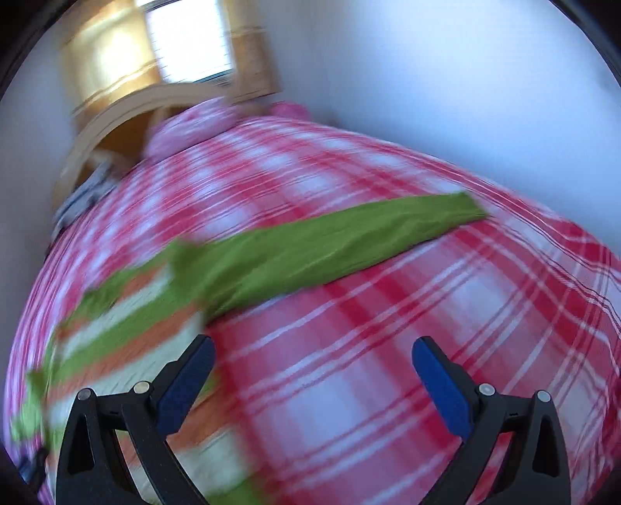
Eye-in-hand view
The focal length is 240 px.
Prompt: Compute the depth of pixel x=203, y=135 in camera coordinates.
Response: 98.7 cm

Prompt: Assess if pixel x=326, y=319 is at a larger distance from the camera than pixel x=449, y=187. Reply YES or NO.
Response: NO

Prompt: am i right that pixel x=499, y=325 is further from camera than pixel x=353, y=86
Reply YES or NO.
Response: NO

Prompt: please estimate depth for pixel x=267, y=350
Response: 19.0 cm

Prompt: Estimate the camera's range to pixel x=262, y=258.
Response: 27.4 cm

